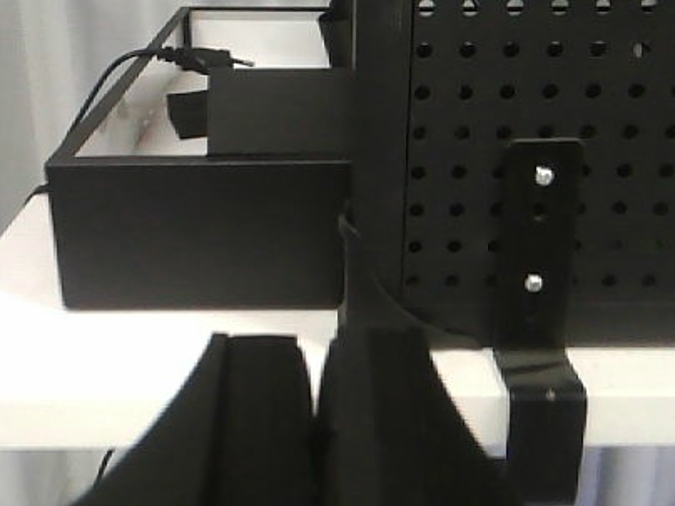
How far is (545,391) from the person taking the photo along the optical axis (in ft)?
1.080

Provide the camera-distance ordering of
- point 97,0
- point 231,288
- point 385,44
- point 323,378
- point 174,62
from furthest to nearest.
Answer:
point 97,0 > point 174,62 > point 231,288 > point 385,44 > point 323,378

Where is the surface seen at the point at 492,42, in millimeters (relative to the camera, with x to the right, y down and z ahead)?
(57, -78, 300)

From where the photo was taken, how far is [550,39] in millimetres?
300

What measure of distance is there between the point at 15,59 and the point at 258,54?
545 mm

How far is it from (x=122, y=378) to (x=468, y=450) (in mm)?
277

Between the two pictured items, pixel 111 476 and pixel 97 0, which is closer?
pixel 111 476

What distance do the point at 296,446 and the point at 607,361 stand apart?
28.9cm

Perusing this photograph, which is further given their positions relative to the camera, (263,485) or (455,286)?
(455,286)

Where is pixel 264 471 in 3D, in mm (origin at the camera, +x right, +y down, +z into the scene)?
(-7, 22, 85)

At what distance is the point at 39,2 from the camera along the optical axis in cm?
100.2

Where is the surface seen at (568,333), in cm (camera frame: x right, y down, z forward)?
(9.7, 3.3, 35.5)

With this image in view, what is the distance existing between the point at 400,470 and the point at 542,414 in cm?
25.7

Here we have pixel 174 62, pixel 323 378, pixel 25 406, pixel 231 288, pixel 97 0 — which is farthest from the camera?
pixel 97 0

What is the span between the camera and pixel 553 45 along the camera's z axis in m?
0.306

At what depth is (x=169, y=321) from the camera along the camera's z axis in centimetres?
37.7

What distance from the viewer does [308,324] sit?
375 millimetres

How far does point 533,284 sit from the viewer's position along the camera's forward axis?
339 mm

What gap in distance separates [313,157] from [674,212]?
0.148 m

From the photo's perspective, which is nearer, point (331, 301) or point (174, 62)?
point (331, 301)

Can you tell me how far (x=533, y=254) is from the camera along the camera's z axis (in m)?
0.334

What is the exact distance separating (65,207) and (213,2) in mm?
726

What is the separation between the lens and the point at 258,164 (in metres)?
0.353
